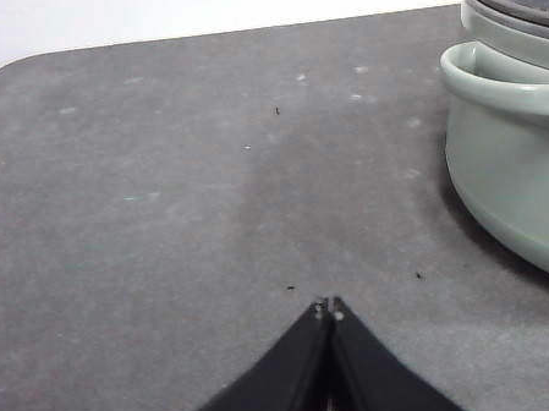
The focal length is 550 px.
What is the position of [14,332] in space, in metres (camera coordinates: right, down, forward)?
(-0.141, 0.069, 0.320)

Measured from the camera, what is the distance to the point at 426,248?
326 millimetres

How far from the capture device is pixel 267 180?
418 millimetres

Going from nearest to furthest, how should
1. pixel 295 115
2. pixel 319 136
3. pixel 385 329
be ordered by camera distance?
pixel 385 329, pixel 319 136, pixel 295 115

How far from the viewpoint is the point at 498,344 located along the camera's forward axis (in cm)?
25.9

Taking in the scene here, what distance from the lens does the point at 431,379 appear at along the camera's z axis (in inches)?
9.83

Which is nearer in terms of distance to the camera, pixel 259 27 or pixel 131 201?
pixel 131 201

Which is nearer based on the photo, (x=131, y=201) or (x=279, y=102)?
(x=131, y=201)

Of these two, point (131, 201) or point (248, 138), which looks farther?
point (248, 138)

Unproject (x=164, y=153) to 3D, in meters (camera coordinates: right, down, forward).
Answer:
(-0.092, -0.044, 0.478)

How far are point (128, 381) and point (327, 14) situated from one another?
61.2cm

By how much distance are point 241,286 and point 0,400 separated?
0.420 feet

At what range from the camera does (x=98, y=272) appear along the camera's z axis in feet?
1.161

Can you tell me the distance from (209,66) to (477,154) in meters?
0.432

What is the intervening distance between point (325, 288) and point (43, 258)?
0.187 metres

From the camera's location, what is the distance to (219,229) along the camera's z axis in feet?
1.228

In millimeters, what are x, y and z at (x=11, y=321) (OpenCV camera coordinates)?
(-146, 65, 328)

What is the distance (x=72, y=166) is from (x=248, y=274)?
222mm

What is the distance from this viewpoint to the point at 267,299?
0.311m

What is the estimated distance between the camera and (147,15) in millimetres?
746

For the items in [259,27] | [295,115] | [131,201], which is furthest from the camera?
[259,27]

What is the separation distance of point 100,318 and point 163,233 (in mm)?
78

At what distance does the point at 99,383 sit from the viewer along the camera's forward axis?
0.920ft
